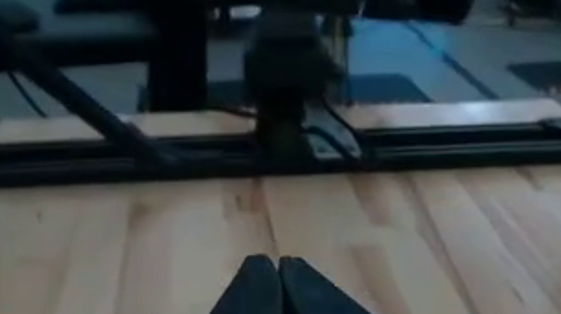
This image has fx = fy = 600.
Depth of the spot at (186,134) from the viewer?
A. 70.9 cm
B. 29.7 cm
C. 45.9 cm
A
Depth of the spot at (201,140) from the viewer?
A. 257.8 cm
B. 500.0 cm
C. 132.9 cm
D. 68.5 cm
D
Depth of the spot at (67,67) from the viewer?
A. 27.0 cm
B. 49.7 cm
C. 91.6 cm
C
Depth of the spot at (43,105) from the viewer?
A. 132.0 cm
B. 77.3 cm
B
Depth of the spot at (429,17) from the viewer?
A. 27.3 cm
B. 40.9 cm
B
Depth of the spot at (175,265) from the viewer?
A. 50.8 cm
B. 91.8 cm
A
